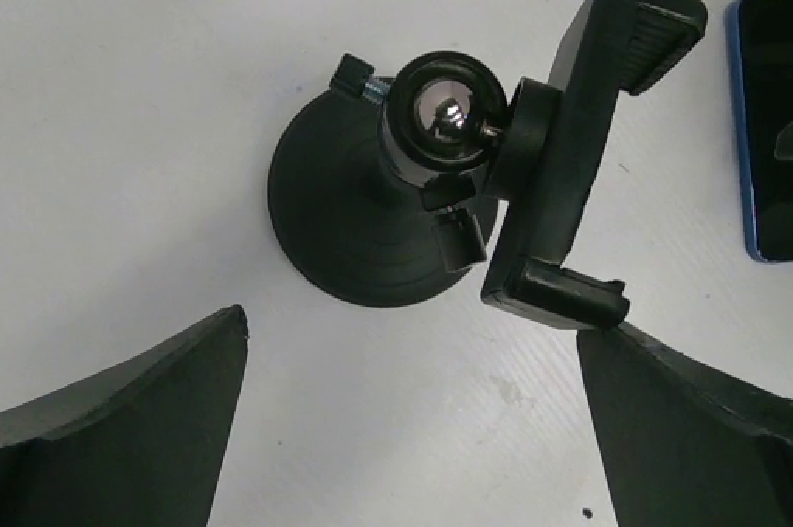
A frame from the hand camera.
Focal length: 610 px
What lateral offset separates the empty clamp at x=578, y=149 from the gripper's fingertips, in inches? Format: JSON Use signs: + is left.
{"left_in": -1.3}
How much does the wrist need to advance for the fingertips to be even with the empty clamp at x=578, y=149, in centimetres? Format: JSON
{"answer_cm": 1.1}
